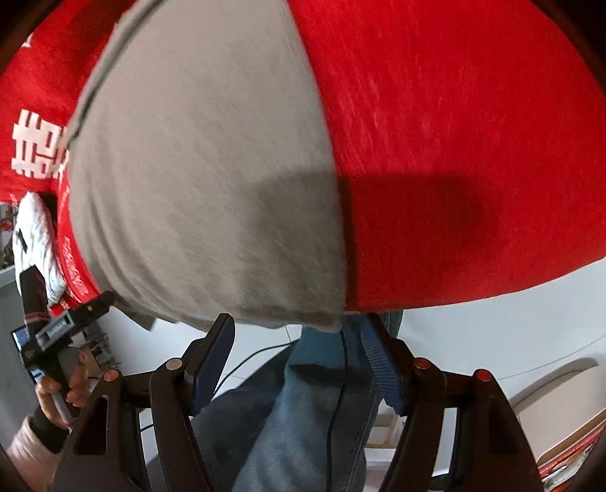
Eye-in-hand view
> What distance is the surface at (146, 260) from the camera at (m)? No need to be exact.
~0.13 m
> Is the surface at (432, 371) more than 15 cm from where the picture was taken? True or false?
false
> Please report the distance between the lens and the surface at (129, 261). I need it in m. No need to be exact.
~0.14 m
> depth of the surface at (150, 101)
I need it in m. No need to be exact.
~0.08 m
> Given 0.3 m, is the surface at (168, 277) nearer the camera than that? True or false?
true
